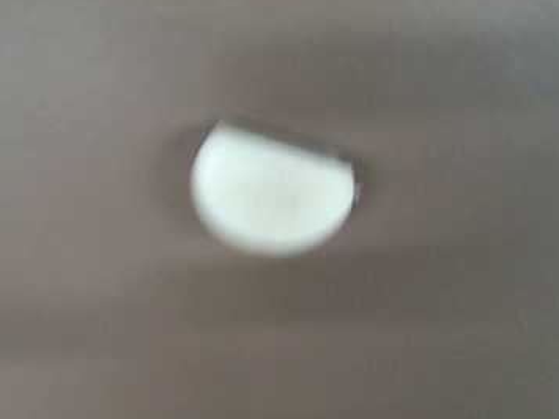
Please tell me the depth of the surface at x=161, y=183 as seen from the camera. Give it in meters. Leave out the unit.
0.260
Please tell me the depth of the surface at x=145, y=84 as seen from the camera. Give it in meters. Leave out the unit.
0.251
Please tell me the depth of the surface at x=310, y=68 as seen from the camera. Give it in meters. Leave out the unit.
0.256
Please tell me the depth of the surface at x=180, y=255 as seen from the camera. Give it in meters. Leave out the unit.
0.267
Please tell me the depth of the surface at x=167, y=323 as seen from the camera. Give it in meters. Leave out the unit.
0.273
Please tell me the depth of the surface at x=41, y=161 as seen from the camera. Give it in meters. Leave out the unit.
0.253
